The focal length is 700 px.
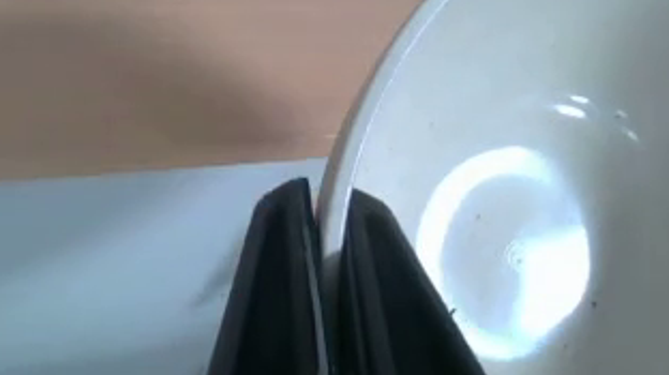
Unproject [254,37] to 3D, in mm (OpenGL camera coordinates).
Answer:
(-32, 58, -276)

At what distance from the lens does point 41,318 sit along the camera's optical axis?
39.7cm

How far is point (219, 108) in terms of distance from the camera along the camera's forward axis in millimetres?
261

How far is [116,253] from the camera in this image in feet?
1.140

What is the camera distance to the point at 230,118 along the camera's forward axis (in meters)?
0.262

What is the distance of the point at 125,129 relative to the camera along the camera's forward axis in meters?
0.241

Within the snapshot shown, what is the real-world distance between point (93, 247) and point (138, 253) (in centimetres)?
3.2

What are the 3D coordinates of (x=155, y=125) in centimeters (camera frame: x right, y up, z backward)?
(-6.4, 2.2, -24.7)

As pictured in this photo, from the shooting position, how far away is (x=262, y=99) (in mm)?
271

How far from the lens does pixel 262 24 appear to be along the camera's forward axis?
0.280 metres

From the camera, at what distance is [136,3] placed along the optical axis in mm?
256

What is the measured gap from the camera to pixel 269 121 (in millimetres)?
270

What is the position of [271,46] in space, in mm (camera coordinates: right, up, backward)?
(-26, 55, -279)
